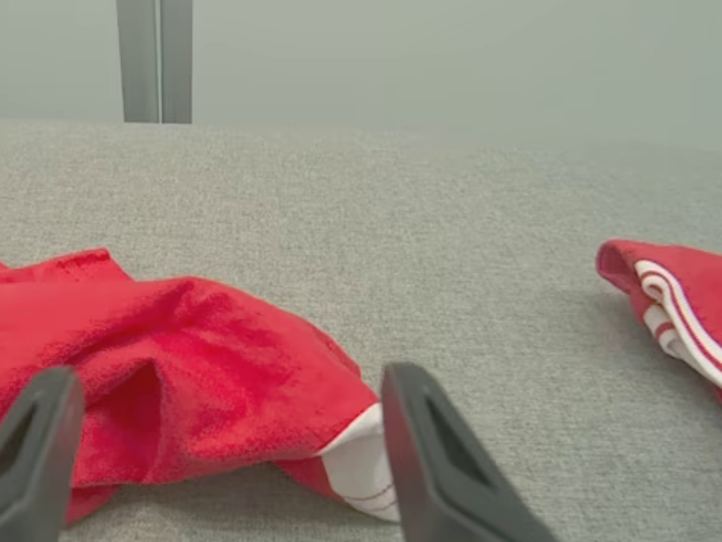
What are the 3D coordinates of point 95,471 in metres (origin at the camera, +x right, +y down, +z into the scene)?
(-0.072, 0.055, 0.192)

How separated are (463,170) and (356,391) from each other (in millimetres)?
256

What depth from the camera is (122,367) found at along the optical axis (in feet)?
0.612

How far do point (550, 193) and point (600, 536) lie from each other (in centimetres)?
21.7

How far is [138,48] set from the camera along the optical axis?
0.700 m

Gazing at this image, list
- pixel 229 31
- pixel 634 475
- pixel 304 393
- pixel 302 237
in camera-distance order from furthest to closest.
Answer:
pixel 229 31 > pixel 302 237 > pixel 634 475 > pixel 304 393

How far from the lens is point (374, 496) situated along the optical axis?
20.9cm

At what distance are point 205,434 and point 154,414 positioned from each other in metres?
0.016

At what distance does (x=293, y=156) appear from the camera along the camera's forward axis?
41.9cm

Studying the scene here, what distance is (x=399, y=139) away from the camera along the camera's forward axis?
0.463m

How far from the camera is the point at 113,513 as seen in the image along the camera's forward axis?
0.659 ft

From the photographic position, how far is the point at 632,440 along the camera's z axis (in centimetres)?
26.5

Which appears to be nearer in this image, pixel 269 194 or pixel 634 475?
pixel 634 475

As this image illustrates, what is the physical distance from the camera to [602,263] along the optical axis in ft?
1.040

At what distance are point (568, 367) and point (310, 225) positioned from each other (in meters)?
0.126

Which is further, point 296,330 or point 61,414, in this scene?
point 296,330

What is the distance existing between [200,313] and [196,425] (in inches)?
1.24

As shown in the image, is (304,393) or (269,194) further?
(269,194)

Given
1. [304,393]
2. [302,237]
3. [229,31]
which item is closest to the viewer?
[304,393]

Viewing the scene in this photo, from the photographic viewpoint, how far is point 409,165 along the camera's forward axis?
42.5cm

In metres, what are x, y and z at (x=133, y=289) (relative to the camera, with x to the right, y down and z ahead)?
(-0.062, 0.005, 0.199)

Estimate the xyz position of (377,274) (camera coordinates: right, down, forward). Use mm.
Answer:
(6, 2, 320)

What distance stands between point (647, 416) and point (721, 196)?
207 mm
